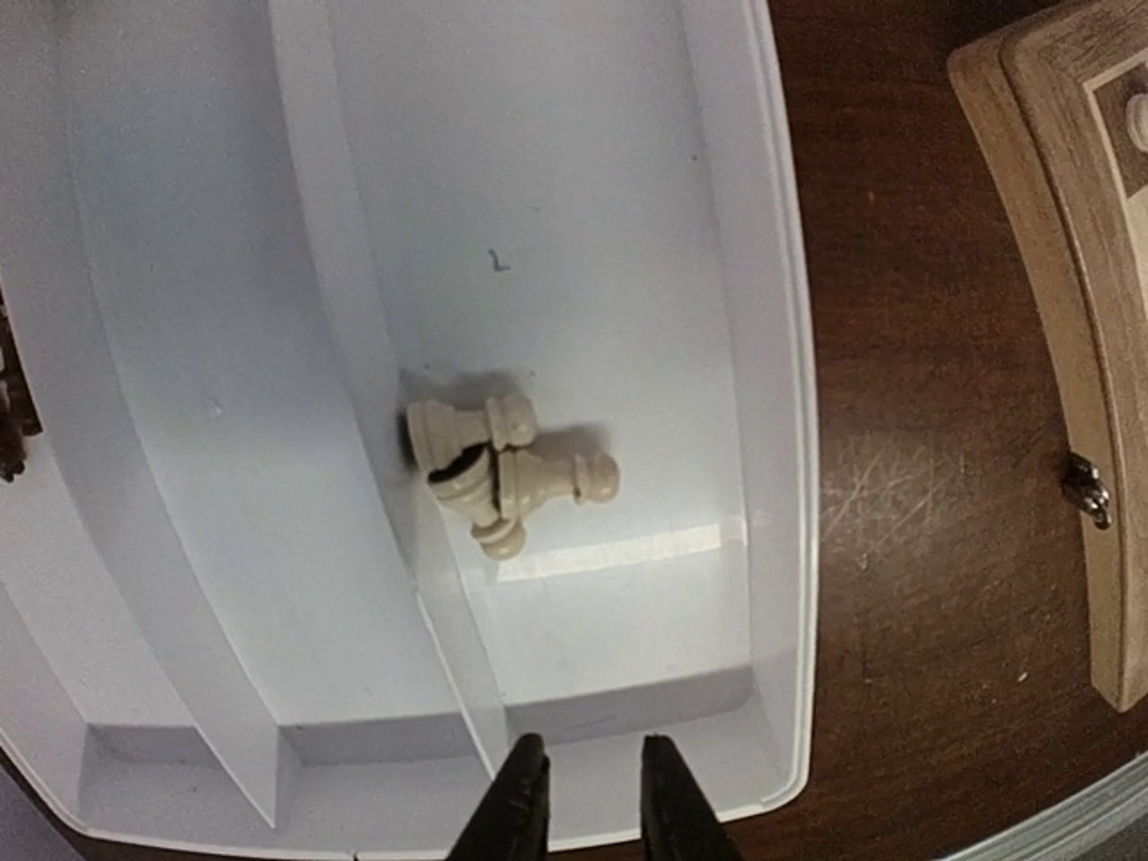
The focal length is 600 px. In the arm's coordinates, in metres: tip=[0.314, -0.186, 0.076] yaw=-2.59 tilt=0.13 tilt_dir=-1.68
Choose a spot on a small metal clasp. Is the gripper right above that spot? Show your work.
Small metal clasp: at (1086, 492)
Where the gripper would land: (576, 570)
Error right in the picture ≈ 0.170 m
Error up in the picture ≈ 0.017 m
Picture right, in the arm's axes = (cos(yaw), sin(yaw)) = (cos(-2.59), sin(-2.59)) = (-0.852, -0.524)
Picture up, in the arm's axes = (-sin(yaw), cos(yaw)) = (0.524, -0.852)
Move = error right × picture right + error up × picture up = 0.170 × (-0.852, -0.524) + 0.017 × (0.524, -0.852) = (-0.136, -0.104) m
Goal = tip + move = (0.314, -0.186) + (-0.136, -0.104) = (0.178, -0.290) m
Length of the move = √((-0.136)² + (-0.104)²) = 0.171 m
Lined up (within 0.02 m)? 0.171 ≥ 0.02, so no
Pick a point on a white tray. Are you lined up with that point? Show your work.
White tray: at (264, 655)
Where the gripper would land: (576, 570)
Error right in the picture ≈ -0.096 m
Error up in the picture ≈ -0.032 m
Picture right, in the arm's axes = (cos(yaw), sin(yaw)) = (cos(-2.59), sin(-2.59)) = (-0.852, -0.524)
Picture up, in the arm's axes = (-sin(yaw), cos(yaw)) = (0.524, -0.852)
Move = error right × picture right + error up × picture up = -0.096 × (-0.852, -0.524) + (-0.032) × (0.524, -0.852) = (0.065, 0.078) m
Goal = tip + move = (0.314, -0.186) + (0.065, 0.078) = (0.379, -0.108) m
Length of the move = √(0.065² + 0.078²) = 0.102 m
Lined up (within 0.02 m)? 0.102 ≥ 0.02, so no
